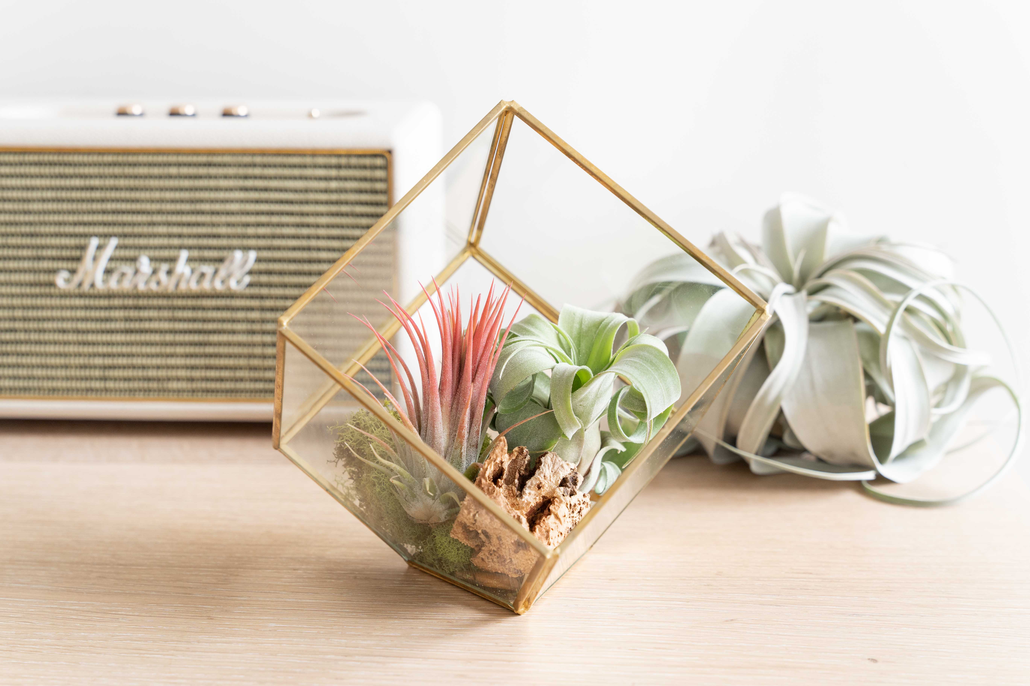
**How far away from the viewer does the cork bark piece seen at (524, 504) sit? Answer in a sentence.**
The cork bark piece seen at (524, 504) lies at roughly 0.377 m from the camera.

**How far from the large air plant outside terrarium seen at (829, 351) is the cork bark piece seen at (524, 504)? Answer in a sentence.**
Between the cork bark piece seen at (524, 504) and the large air plant outside terrarium seen at (829, 351), the distance is 0.195 m.

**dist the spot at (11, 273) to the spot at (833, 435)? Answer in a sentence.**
The distance from the spot at (11, 273) to the spot at (833, 435) is 0.413 m.

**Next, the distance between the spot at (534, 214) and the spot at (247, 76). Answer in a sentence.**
The distance of the spot at (534, 214) from the spot at (247, 76) is about 0.257 m.

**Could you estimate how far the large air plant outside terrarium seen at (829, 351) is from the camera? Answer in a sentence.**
The estimated depth of the large air plant outside terrarium seen at (829, 351) from the camera is 0.493 m.

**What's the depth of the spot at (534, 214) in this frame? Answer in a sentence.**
From the look of it, the spot at (534, 214) is 0.445 m from the camera.

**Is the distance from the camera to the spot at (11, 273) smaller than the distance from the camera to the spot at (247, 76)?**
yes

